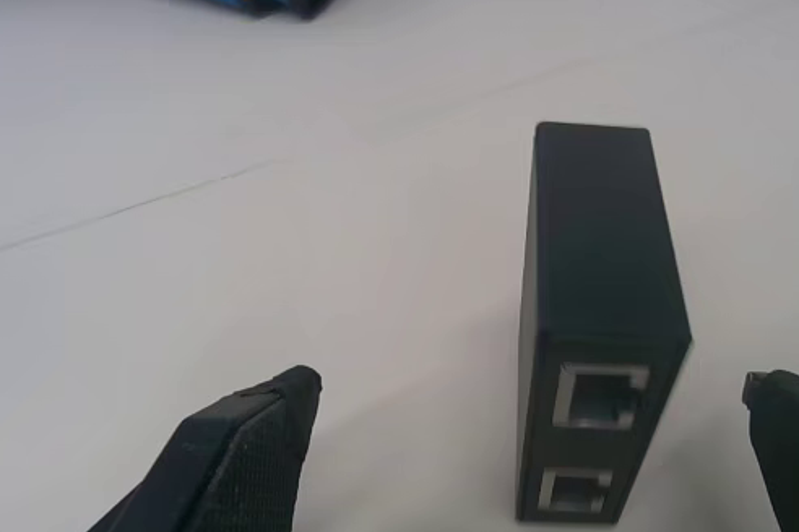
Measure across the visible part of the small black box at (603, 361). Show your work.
Physical span ≈ 7.1 cm
Edges: (596, 525), (614, 126)
Span in the image = √((614 - 596)² + (525 - 126)²) = 399 px
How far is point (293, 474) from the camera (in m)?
0.090
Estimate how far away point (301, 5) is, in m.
0.259
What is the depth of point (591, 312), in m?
0.083
